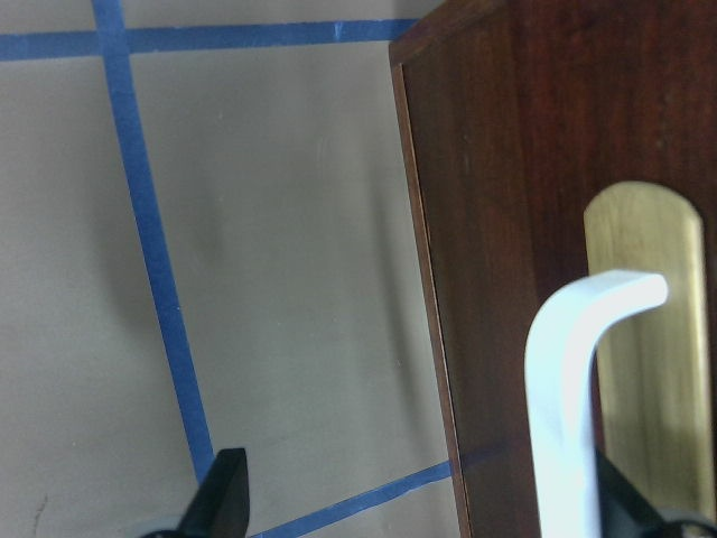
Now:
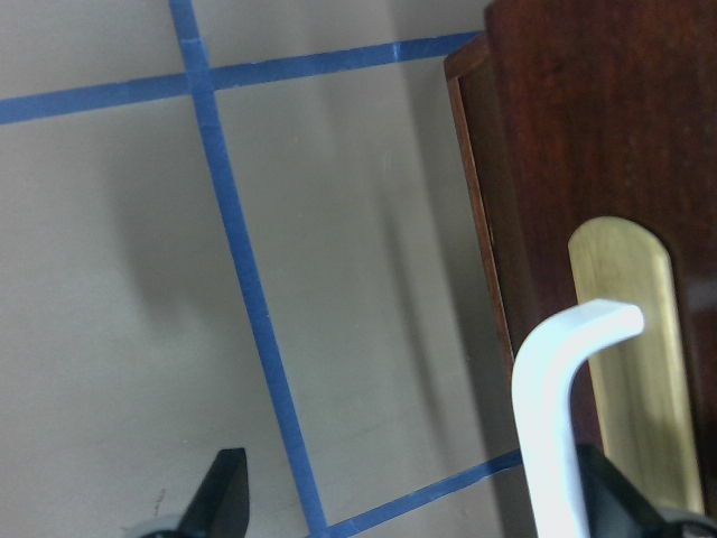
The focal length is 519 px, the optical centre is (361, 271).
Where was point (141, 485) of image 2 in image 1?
[20, 492]
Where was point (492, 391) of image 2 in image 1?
[422, 400]
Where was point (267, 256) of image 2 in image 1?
[181, 241]
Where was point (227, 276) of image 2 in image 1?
[134, 261]
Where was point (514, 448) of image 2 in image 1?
[443, 461]
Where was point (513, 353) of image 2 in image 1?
[446, 361]
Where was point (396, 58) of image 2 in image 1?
[336, 39]
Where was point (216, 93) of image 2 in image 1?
[132, 57]
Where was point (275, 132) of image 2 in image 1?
[197, 106]
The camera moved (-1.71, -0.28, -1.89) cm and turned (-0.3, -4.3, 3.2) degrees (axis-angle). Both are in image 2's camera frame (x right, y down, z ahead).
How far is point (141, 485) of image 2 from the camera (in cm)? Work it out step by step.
Same point in image 1: (20, 492)
Lens distortion: small
Corrected for the turn = (20, 492) rotated by (0.3, 4.3, -3.2) degrees = (86, 496)
Parallax in x = 86 - 141 = -55 px
Pixels from centre = 86 - 361 = -275 px
Depth = (focal length × move right - pixels from centre × move ahead) / parallax = (519 × (-1.71) - (-275) × (-1.89)) / (-55) = (-887.49 - 519.75) / (-55) = -1407.24 / (-55) = 25.6 cm
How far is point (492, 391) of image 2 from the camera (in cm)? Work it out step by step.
Same point in image 1: (422, 400)
Lens distortion: small
Corrected for the turn = (422, 400) rotated by (0.3, 4.3, -3.2) degrees = (469, 394)
Parallax in x = 469 - 492 = -23 px
Pixels from centre = 469 - 361 = 108 px
Depth = (focal length × move right - pixels from centre × move ahead) / parallax = (519 × (-1.71) - 108 × (-1.89)) / (-23) = (-887.49 - (-204.12)) / (-23) = -683.37 / (-23) = 29.7 cm
